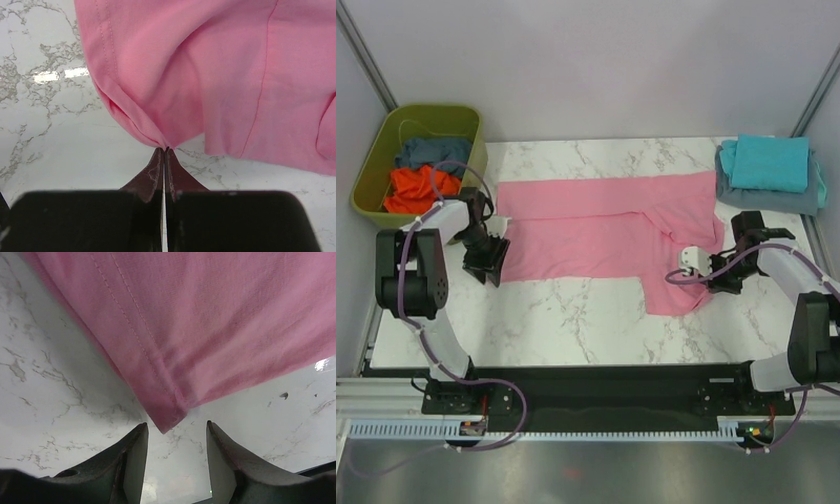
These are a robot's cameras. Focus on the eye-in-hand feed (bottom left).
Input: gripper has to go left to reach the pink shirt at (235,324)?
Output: no
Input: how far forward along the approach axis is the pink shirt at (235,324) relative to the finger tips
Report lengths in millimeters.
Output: 13
